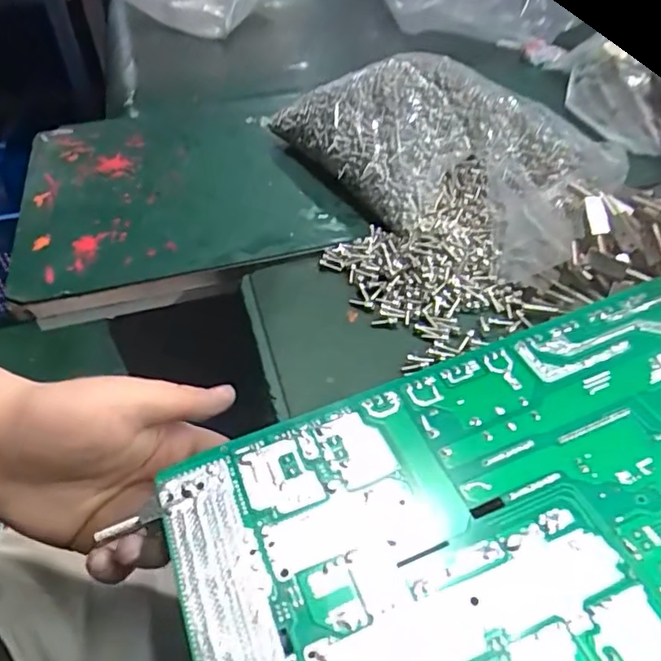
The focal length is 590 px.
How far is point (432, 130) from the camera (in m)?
0.43
